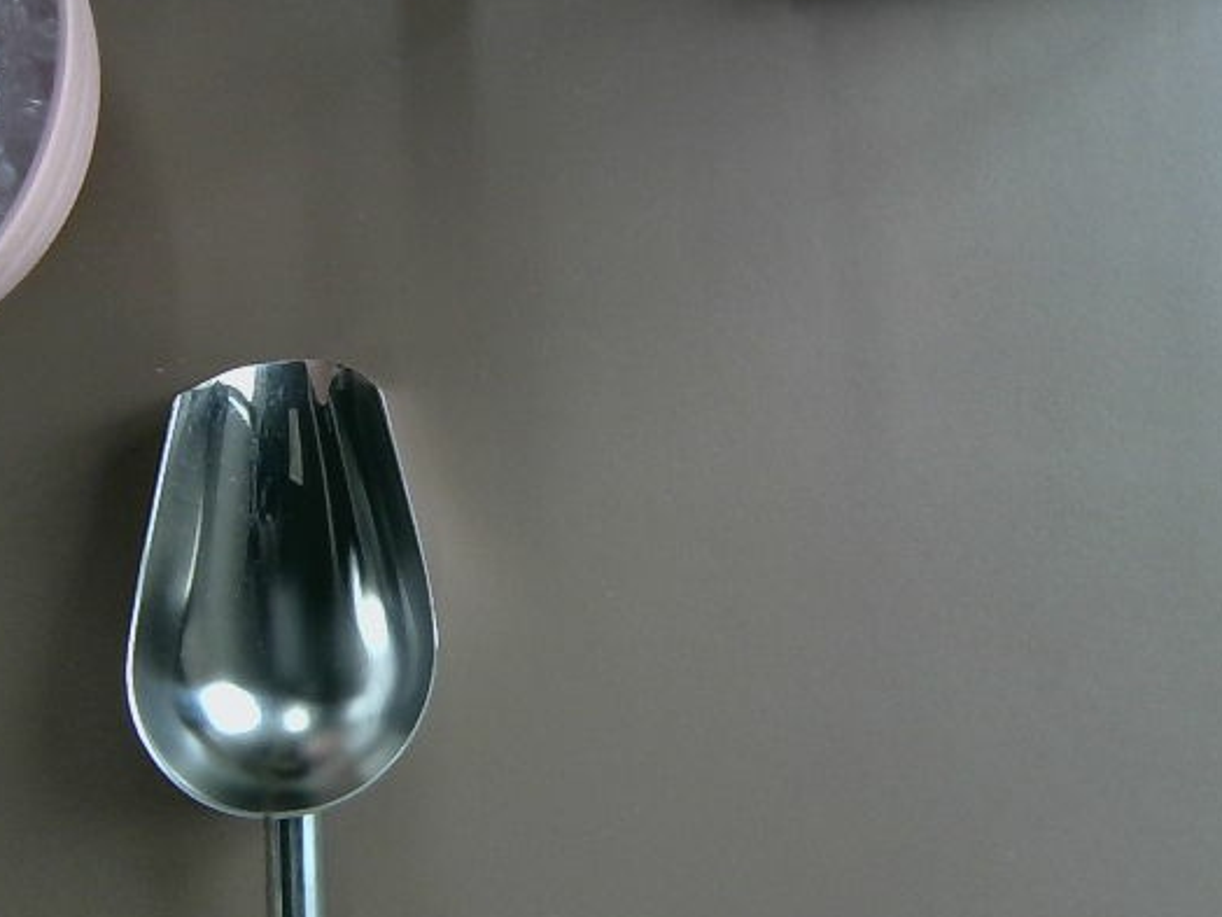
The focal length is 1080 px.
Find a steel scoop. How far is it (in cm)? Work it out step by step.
Location: (281, 596)
Edge pixels: (127, 639), (433, 687)
Apparent span = √((433 - 127)² + (687 - 639)²) = 310 px
Real span ≈ 10.0 cm
Depth = focal length · real span / apparent span = 1080 · 10.0 / 310 = 34.8 cm
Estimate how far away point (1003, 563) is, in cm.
39.1
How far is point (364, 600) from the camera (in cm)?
35.8
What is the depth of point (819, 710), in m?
0.388
